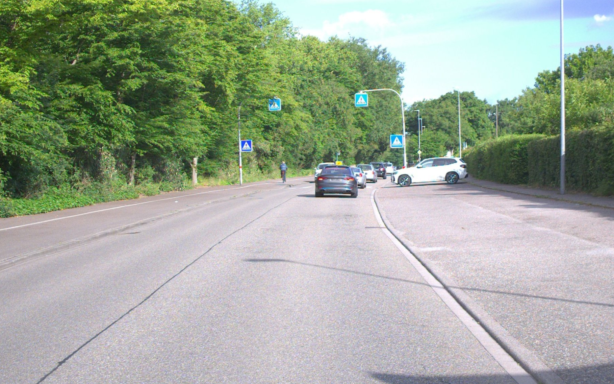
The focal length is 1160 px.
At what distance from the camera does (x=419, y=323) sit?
11102 millimetres

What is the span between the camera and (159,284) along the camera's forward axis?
49.6 ft

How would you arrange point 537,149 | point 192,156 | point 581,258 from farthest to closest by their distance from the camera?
point 192,156 → point 537,149 → point 581,258

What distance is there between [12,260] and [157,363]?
11306 millimetres

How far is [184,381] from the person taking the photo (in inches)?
333

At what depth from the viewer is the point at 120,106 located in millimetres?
45382

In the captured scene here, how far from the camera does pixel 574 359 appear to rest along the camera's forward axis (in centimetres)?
884

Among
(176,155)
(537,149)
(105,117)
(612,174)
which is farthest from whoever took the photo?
(176,155)

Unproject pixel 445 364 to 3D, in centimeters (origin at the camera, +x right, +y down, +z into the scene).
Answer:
(107, 132, 892)

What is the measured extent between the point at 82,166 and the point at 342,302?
113ft

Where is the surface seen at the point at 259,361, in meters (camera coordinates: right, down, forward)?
(-0.37, 1.33, 9.15)

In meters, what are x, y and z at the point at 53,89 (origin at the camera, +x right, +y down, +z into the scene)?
(-8.84, -3.54, 40.37)

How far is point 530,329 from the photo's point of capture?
10472 mm

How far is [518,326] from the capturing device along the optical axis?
10632 mm

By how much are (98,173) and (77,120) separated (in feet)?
23.1

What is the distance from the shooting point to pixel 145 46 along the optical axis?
45676mm

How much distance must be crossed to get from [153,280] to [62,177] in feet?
91.4

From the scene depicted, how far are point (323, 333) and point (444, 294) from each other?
3365 mm

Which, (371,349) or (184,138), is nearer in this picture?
(371,349)

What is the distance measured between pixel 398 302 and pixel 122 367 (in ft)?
14.8

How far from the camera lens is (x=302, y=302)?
12.8 metres

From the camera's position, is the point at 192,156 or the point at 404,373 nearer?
the point at 404,373
